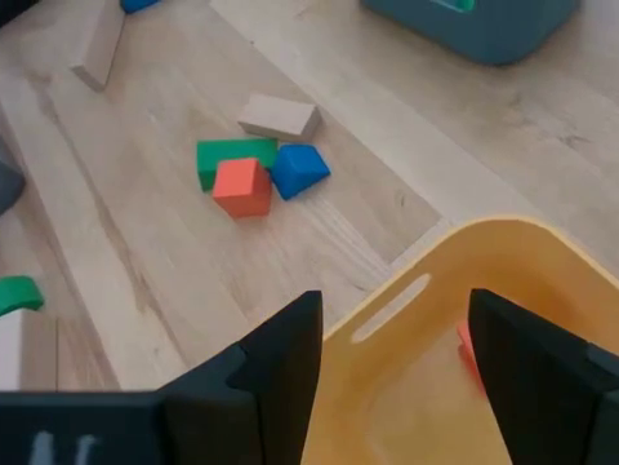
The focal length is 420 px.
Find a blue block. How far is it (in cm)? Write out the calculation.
Position in the image: (298, 168)
Edge pixels: (273, 180), (317, 153)
Size in the image = √((317 − 273)² + (180 − 153)²) = 52 px
Physical size ≈ 3.7 cm
Distance = focal length × physical size ÷ size in the image = 420 × 3.7 ÷ 52 = 29.9 cm
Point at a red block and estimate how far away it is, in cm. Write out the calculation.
Position in the image: (241, 193)
Edge pixels: (213, 190), (271, 185)
Size in the image = √((271 − 213)² + (190 − 185)²) = 58 px
Physical size ≈ 4.0 cm
Distance = focal length × physical size ÷ size in the image = 420 × 4.0 ÷ 58 = 29.0 cm
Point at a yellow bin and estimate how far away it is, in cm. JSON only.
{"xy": [401, 413], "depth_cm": 22.7}
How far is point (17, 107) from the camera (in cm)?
42.7
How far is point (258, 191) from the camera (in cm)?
28.8
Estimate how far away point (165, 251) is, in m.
0.311
